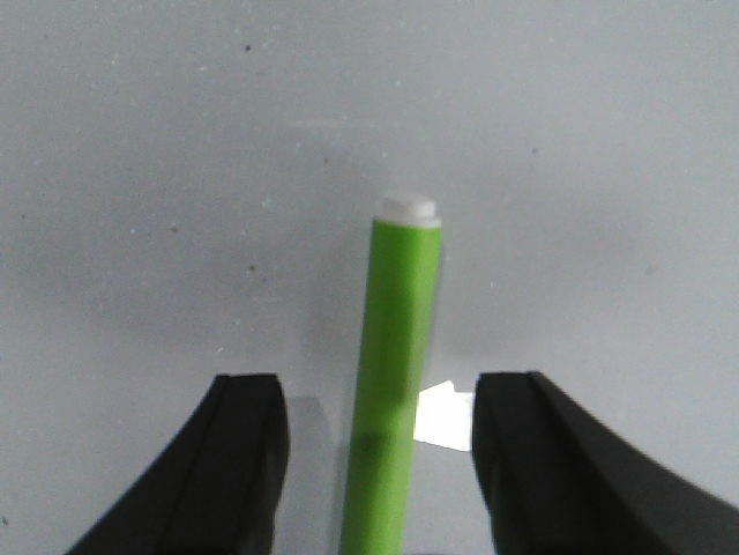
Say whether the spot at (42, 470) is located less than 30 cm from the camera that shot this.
yep

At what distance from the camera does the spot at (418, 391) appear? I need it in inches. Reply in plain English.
The spot at (418, 391) sits 5.7 in from the camera.

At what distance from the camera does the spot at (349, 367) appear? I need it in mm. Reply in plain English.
The camera is separated from the spot at (349, 367) by 145 mm.

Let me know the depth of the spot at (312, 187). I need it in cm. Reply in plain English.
In this image, the depth of the spot at (312, 187) is roughly 13.6 cm.

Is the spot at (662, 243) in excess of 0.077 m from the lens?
yep

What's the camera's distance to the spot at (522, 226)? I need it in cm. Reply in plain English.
The spot at (522, 226) appears at a camera distance of 13.8 cm.

